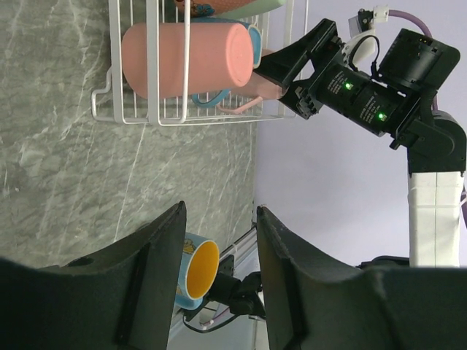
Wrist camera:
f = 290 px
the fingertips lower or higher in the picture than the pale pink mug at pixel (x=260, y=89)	lower
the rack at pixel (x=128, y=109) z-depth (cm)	39.0
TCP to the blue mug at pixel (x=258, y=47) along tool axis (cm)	29.1
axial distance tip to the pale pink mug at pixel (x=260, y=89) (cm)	30.4
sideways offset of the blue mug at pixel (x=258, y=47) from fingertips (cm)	3.7 right
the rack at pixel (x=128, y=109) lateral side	left
